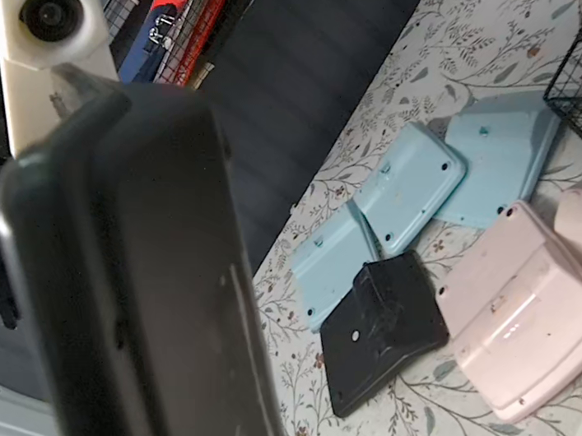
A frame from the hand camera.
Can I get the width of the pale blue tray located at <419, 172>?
About 120 millimetres
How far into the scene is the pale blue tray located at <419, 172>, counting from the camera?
About 609 millimetres
